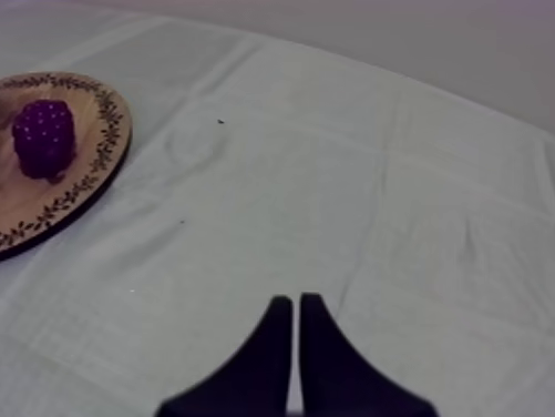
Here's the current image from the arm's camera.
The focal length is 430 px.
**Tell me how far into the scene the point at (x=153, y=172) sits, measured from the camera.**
Around 36.7 cm.

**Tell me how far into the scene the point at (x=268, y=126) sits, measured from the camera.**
Around 44.0 cm.

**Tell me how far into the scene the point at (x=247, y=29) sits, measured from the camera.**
Around 59.2 cm.

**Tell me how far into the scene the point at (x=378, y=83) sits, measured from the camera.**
Around 54.3 cm.

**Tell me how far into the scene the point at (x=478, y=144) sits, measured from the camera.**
Around 48.6 cm.

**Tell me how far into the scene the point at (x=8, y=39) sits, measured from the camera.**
Around 50.6 cm.

